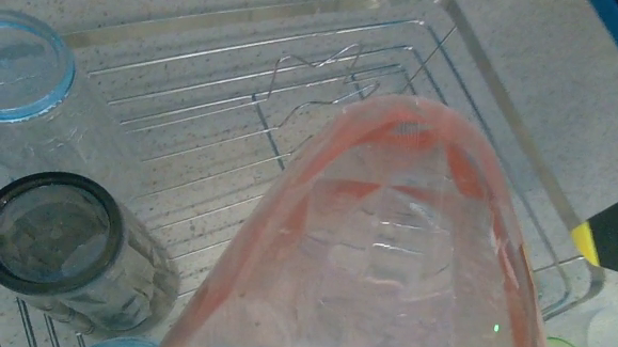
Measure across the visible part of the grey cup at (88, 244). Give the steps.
True size ≈ 6.7 cm
Opposite edges: (45, 312), (116, 201)
Size in pixels = √((116 − 45)² + (312 − 201)²) = 132 px
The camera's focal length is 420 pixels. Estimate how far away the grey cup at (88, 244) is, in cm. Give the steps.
Distance from the camera = focal length × true size / size in pixels = 420 × 6.7 / 132 = 21.3 cm
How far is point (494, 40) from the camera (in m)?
0.542
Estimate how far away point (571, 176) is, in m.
0.503
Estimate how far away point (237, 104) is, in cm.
41.8
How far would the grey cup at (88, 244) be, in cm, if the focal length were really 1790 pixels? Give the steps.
Distance from the camera = focal length × true size / size in pixels = 1790 × 6.7 / 132 = 90.9 cm
